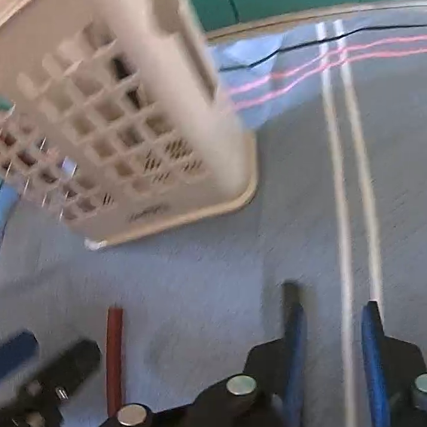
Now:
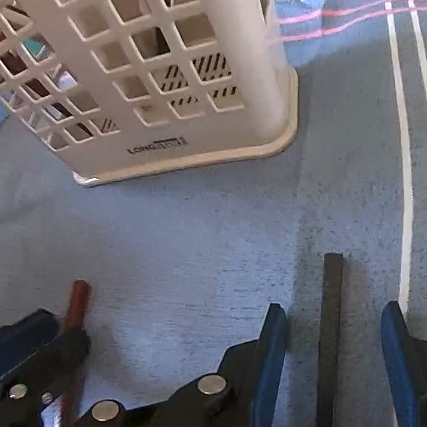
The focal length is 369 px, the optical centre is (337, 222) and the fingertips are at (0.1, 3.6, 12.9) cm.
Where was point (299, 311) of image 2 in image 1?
[266, 331]
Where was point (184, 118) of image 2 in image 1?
[165, 189]
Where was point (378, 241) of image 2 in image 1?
[323, 267]
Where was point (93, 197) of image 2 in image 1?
[102, 259]
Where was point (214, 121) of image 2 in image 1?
[188, 189]
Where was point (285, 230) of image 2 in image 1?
[252, 267]
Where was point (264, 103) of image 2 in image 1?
[224, 169]
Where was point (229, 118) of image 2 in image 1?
[198, 185]
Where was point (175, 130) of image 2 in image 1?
[160, 198]
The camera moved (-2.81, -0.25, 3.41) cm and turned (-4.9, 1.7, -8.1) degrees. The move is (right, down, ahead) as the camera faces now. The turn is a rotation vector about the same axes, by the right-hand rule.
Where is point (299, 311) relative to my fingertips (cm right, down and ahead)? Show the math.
Same point in image 1: (266, 331)
Lens distortion: small
Corrected for the turn = (266, 331) rotated by (4.9, -1.7, 8.1) degrees = (244, 287)
Parallax in x = 244 - 299 = -55 px
Pixels from centre = 244 - 337 = -93 px
Depth = (focal length * move right - pixels from centre * move ahead) / parallax = (369 * (-2.81) - (-93) * 3.41) / (-55) = (-1036.89 - (-317.13)) / (-55) = -719.76 / (-55) = 13.1 cm
Right of the camera = (x - centre x) * depth / focal length = (299 - 337) * 13.1 / 369 = -1.3 cm
Down from the camera = (y - centre y) * depth / focal length = (311 - 222) * 13.1 / 369 = 3.2 cm
From the fingertips = (right, down, depth) - fingertips = (-1.3, 3.2, 13.1) - (0.1, 3.6, 12.9) = (-1.4, -0.4, 0.2) cm
Is that point where the fingertips would close? yes
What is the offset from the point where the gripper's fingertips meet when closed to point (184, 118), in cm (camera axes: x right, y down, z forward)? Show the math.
Same point in image 1: (165, 189)
Lens distortion: too large to triangulate
Depth by eye ~ 13.7 cm
Right of the camera ~ -6.3 cm
Down from the camera ~ -4.3 cm
From the fingertips = (right, down, depth) - fingertips = (-6.3, -4.3, 13.7) - (0.1, 3.6, 12.9) = (-6.4, -7.9, 0.8) cm
Is that point where the fingertips would close? no
